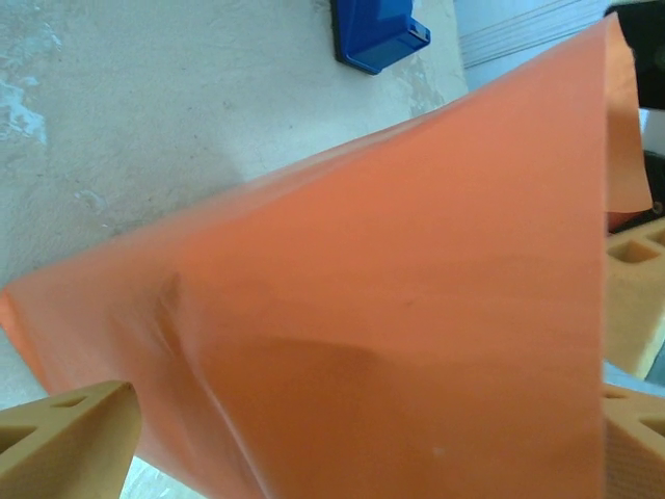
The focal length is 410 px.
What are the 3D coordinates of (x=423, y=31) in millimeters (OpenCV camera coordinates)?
(79, -179, 335)

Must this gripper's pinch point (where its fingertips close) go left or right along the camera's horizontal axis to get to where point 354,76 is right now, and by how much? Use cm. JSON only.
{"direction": "right", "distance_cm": 2.4}

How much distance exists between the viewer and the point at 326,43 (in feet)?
1.132

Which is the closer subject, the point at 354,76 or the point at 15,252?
the point at 15,252

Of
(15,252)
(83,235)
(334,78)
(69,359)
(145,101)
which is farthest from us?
(334,78)

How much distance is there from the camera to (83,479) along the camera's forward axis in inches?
2.97

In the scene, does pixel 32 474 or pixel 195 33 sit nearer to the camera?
pixel 32 474

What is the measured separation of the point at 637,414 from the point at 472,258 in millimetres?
42

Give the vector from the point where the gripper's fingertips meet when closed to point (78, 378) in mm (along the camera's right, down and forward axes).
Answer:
(-97, 16, 60)

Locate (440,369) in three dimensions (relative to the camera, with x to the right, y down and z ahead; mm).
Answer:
(18, 20, 65)

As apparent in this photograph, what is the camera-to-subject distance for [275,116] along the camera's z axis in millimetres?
297

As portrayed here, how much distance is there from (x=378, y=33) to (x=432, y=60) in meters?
0.208

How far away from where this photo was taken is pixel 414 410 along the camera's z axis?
67 millimetres

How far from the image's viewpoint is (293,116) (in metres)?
0.311

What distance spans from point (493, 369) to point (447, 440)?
0.014 m

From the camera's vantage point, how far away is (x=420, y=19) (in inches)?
19.07

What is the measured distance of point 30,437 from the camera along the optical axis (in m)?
0.067

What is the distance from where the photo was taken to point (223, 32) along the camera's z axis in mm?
264

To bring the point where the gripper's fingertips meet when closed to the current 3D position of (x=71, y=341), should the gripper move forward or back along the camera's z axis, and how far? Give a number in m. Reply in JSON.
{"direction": "forward", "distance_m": 0.052}

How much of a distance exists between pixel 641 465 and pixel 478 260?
0.134 feet

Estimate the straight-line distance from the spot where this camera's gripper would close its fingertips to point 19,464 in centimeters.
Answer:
5.8

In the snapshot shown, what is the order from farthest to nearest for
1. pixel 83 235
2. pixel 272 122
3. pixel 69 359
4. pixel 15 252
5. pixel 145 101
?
1. pixel 272 122
2. pixel 145 101
3. pixel 83 235
4. pixel 15 252
5. pixel 69 359

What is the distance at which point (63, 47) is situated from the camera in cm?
19.2

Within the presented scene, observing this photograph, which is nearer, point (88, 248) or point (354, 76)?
point (88, 248)

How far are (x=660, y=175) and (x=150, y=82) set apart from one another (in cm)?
25.1

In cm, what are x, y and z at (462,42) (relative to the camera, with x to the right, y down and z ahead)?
(21.6, -32.9, 64.5)
